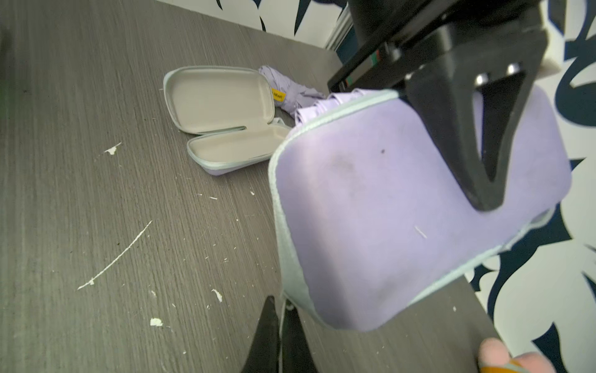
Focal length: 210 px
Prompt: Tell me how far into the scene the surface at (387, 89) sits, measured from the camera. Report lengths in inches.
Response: ~4.1in

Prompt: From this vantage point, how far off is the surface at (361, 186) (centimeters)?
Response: ~8.5cm

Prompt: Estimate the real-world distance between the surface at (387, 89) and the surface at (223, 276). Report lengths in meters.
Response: ~0.235m

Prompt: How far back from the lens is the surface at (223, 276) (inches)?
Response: ~9.6in

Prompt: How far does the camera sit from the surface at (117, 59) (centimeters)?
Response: ~30.8cm

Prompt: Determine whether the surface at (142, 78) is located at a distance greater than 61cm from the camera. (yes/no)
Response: no

